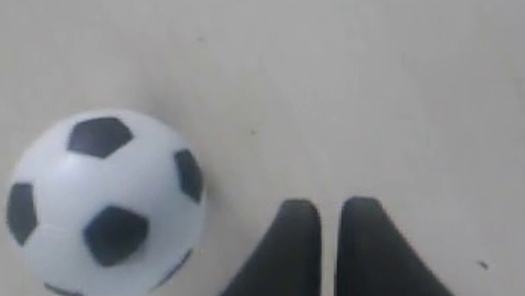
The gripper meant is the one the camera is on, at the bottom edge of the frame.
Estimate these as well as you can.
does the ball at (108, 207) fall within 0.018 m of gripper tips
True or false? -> false
